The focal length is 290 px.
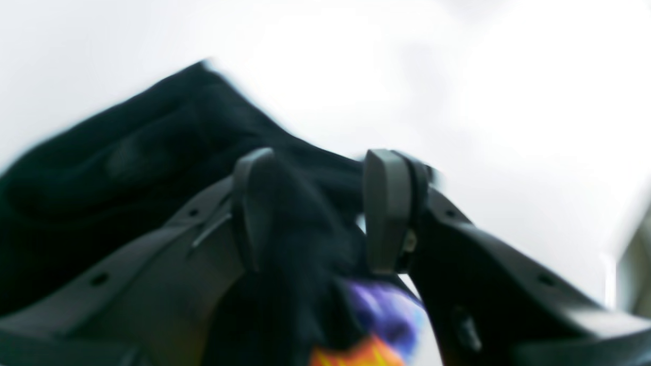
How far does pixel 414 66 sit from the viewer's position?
0.25m

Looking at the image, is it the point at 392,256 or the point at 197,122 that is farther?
the point at 197,122

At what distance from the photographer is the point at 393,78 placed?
0.24 metres

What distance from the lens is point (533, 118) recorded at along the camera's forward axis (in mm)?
277

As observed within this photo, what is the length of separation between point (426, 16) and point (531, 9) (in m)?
0.14

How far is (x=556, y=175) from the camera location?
27.4cm

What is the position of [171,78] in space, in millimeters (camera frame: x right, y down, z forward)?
(-93, -63, 175)

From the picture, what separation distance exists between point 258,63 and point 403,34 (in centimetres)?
12.9

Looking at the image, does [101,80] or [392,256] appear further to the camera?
[101,80]

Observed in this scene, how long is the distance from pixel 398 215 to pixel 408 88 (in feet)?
0.60

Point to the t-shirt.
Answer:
(295, 224)

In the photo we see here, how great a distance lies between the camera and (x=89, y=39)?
180 millimetres

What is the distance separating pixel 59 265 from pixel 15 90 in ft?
0.35

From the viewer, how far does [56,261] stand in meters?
0.14

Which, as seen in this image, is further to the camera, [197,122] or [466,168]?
[466,168]

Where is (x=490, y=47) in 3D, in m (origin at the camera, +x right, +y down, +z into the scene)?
(0.159, -0.130, 0.276)

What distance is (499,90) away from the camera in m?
0.27

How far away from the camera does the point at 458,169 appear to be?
241 millimetres
